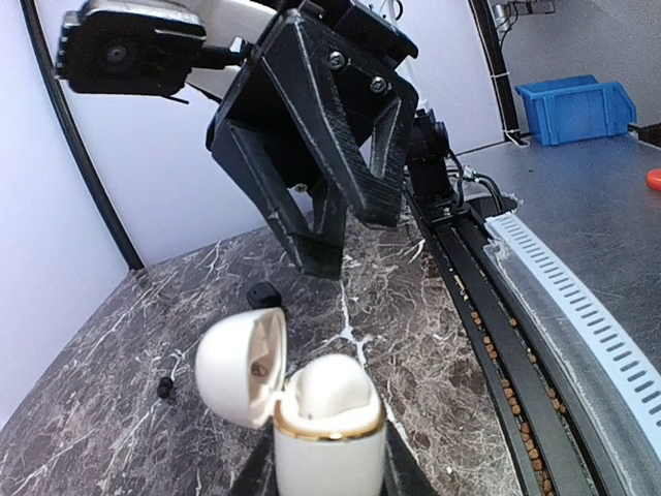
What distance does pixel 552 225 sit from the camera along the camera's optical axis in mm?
372

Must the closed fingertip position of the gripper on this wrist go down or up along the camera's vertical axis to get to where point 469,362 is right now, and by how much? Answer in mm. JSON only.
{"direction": "down", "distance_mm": 38}

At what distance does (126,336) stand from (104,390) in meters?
0.134

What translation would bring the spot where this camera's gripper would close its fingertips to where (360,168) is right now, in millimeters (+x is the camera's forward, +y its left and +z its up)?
(9, -9, 78)

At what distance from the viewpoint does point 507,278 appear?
324 mm

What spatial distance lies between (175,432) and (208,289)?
29.9 centimetres

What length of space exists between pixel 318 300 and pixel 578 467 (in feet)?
1.089

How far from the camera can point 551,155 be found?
552 mm

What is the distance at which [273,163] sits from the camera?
0.494ft

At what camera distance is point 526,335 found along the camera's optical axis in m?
0.259

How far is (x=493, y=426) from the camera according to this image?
7.99 inches

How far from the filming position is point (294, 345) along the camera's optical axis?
0.364 meters

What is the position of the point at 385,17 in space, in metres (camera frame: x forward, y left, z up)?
(0.402, -0.086, 0.312)

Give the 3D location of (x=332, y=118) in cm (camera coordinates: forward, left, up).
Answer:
(10.4, -0.3, 4.0)

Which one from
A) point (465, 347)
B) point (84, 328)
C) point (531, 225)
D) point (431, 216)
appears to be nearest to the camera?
point (465, 347)

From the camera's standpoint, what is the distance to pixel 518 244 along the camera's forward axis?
0.367 m

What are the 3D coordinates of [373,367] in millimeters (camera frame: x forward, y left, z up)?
(299, -45, -104)

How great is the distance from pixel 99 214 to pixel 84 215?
0.194 ft

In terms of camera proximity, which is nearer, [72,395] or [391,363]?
[391,363]

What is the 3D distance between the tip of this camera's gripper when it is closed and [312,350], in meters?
0.261

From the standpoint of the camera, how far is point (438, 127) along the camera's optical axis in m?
0.471

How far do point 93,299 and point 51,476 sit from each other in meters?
0.541

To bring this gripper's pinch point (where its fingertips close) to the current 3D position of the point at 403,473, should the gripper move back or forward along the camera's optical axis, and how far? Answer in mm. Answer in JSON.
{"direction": "back", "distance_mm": 28}

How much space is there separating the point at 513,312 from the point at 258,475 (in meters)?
0.291

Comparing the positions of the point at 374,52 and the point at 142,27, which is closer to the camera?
the point at 142,27

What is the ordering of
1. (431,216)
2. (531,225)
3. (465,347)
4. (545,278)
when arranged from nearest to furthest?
(465,347)
(545,278)
(531,225)
(431,216)

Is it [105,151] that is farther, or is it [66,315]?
[105,151]
